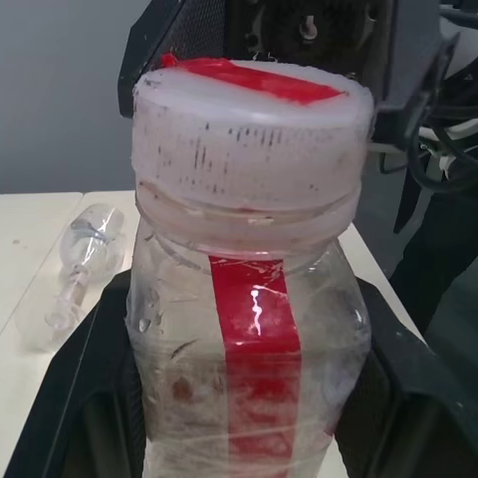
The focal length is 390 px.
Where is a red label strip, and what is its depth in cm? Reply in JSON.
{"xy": [262, 348], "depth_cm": 5.7}
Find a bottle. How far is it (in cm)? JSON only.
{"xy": [249, 328], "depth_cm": 5.8}
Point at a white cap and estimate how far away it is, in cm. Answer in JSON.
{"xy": [245, 151], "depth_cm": 5.4}
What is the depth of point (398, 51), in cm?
6.8
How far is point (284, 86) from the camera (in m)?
0.061
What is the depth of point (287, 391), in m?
0.061
